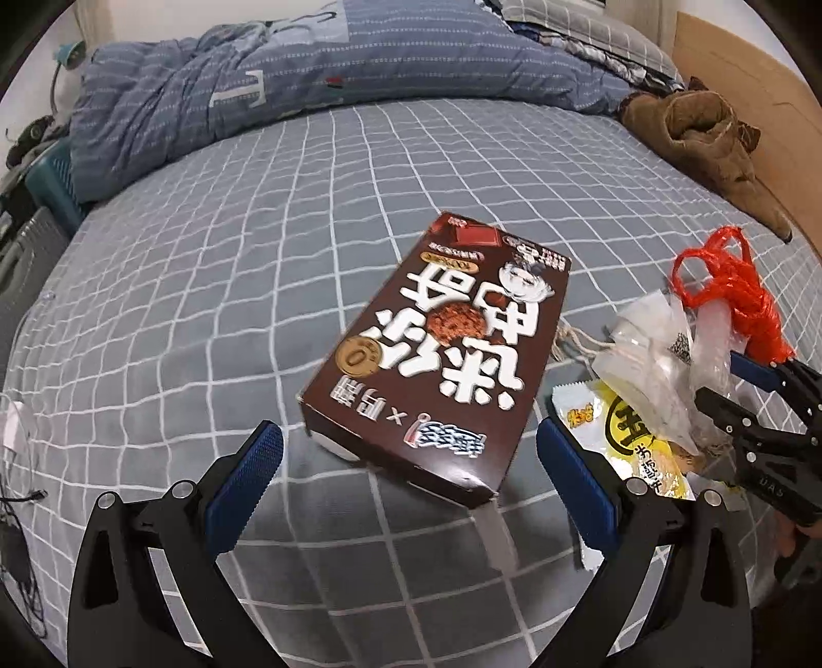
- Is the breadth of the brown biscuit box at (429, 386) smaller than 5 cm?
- No
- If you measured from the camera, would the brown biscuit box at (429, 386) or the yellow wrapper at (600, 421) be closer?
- The brown biscuit box
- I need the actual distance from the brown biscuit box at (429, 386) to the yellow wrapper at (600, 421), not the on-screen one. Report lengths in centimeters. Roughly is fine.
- 12 cm
